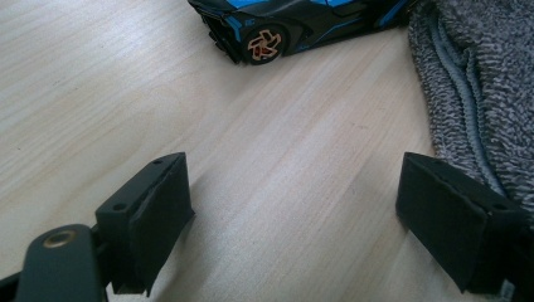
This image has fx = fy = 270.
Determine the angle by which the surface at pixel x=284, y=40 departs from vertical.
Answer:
6 degrees
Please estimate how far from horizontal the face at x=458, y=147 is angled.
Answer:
20 degrees
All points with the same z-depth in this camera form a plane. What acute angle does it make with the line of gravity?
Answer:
61 degrees
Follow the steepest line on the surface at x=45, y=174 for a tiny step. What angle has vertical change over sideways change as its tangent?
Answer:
0 degrees
